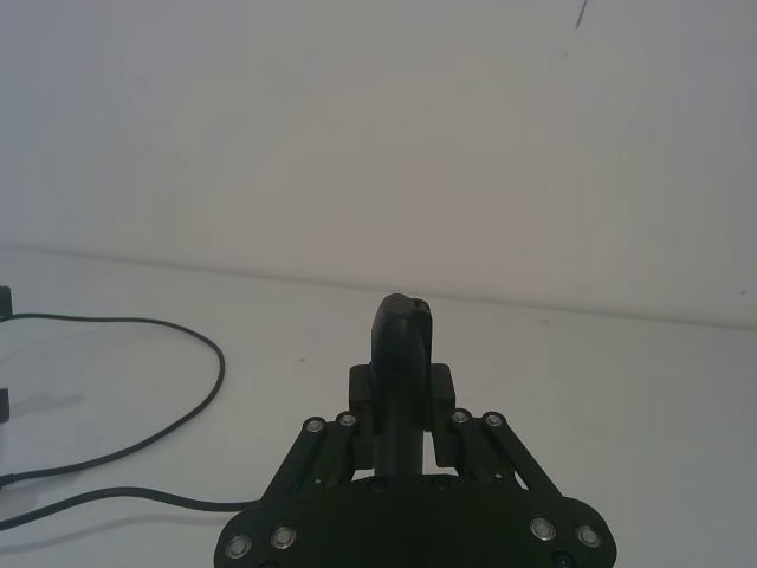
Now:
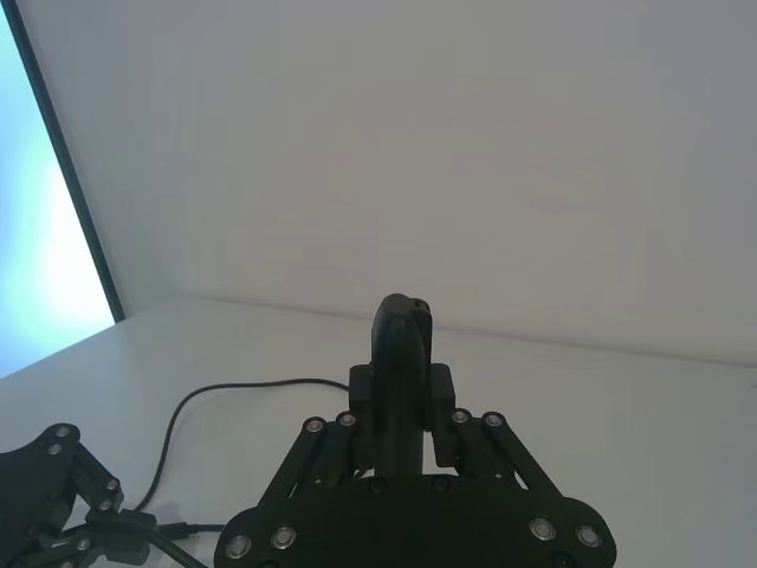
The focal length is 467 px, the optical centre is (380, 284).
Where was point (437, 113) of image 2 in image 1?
[287, 55]
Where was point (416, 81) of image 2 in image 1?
[268, 19]
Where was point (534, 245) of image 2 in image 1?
[377, 195]
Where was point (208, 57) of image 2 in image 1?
out of view
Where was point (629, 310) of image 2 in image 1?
[456, 258]
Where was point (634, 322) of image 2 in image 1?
[460, 269]
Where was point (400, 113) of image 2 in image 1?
[250, 51]
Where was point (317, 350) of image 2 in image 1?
[157, 293]
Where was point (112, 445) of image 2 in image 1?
out of view
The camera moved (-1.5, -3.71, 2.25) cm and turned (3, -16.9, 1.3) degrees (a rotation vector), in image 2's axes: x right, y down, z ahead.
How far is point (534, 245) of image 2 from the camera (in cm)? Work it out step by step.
Same point in image 1: (377, 195)
Lens distortion: small
Corrected for the turn = (377, 195) rotated by (-3, 16.9, -1.3) degrees = (516, 216)
Parallax in y = 216 - 245 = -29 px
Pixels from centre = 216 - 284 = -68 px
Depth = (focal length * move down - pixels from centre * move ahead) / parallax = (467 * (-3.71) - (-68) * 2.25) / (-29) = (-1732.57 - (-153)) / (-29) = -1579.57 / (-29) = 54.5 cm
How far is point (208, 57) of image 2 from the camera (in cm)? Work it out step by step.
Same point in image 1: out of view, so can't triangulate
Depth by eye ≈ 59.8 cm
